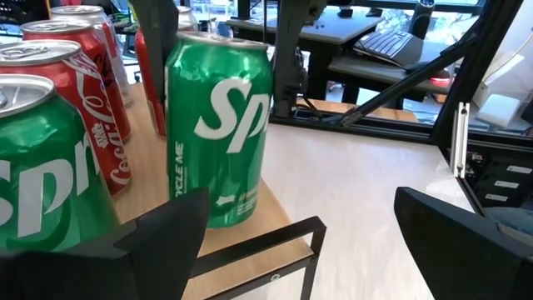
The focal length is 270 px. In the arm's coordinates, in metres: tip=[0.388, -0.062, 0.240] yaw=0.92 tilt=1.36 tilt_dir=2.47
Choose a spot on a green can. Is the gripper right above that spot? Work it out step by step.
Green can: at (218, 125)
Where the gripper would land: below the image
Gap right in the image ≈ -0.038 m
Gap up in the image ≈ 0.055 m
Image right, in the arm's axes = (cos(yaw), sin(yaw)) = (cos(0.92), sin(0.92)) = (0.606, 0.796)
Image up, in the arm's axes = (-sin(yaw), cos(yaw)) = (-0.796, 0.606)
Move = gap right × image right + gap up × image up = -0.038 × (0.606, 0.796) + 0.055 × (-0.796, 0.606) = (-0.067, 0.003) m
Goal = tip + move = (0.388, -0.062) + (-0.067, 0.003) = (0.321, -0.059) m
Length of the move = √((-0.067)² + 0.003²) = 0.067 m
Lined up (within 0.02 m)? 0.067 ≥ 0.02, so no
